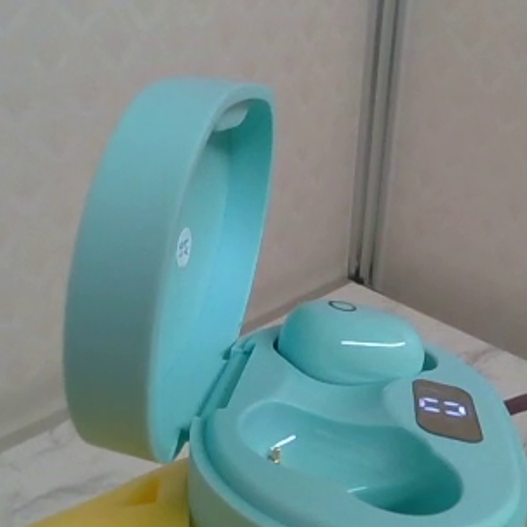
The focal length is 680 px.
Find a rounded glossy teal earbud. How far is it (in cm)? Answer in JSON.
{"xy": [340, 343], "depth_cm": 9.2}
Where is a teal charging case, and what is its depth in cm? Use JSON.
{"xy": [359, 461], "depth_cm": 7.8}
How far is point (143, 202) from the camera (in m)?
0.06
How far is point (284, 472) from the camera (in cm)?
6.7
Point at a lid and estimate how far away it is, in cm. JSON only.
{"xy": [153, 279], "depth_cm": 6.3}
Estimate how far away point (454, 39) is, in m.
0.81
